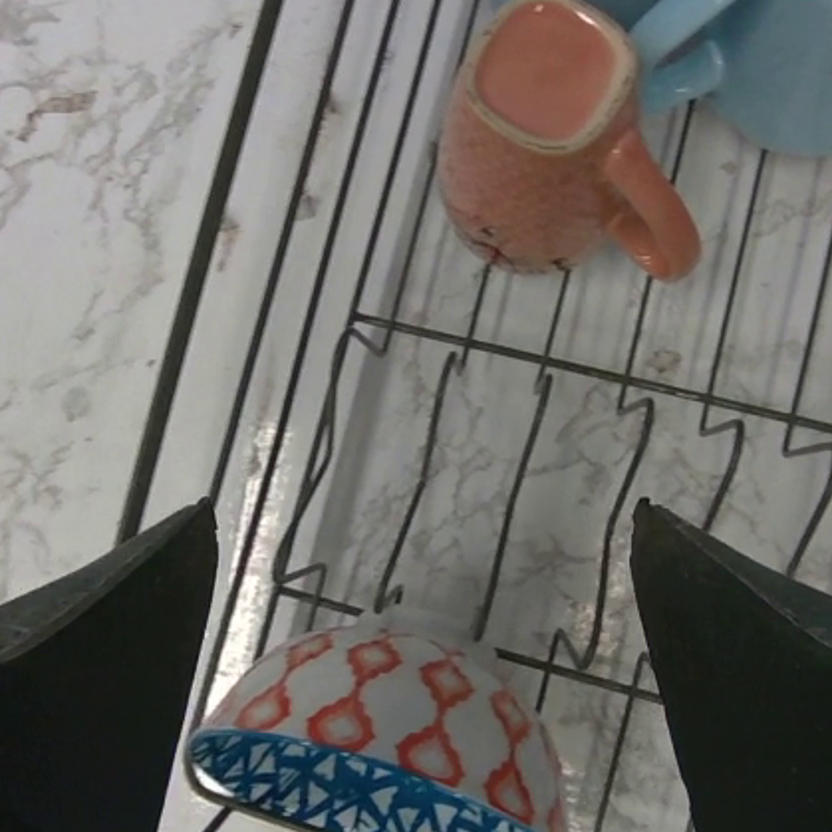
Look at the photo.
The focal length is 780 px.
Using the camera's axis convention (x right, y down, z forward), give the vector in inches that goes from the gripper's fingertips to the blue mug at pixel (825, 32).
(4.5, -5.1, 2.7)
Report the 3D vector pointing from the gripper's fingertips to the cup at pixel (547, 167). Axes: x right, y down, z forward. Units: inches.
(1.3, -3.5, 2.5)
